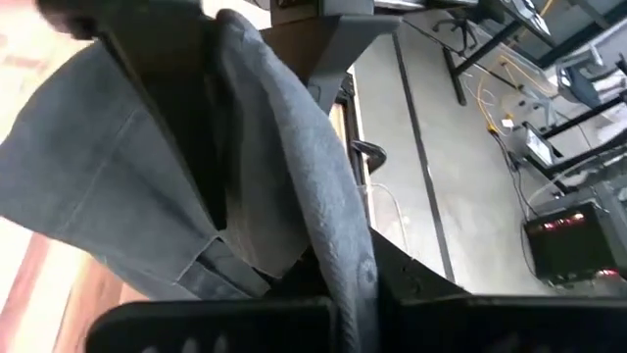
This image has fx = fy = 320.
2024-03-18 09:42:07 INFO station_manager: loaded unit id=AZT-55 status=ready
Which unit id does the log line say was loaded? AZT-55
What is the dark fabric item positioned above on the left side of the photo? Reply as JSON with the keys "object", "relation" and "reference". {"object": "dark fabric item", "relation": "above", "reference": "wooden surface"}
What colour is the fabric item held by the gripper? The fabric is dark grey.
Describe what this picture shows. A close-up view from a gripper shows dark grey fabric over a wooden surface, with a grey floor, cables and equipment in the background.
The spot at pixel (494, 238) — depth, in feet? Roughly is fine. Roughly 7 feet
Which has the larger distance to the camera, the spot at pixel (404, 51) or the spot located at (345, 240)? The spot at pixel (404, 51)
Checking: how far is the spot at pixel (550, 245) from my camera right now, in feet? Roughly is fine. Roughly 7 feet
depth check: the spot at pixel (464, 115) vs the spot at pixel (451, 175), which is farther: The spot at pixel (464, 115)
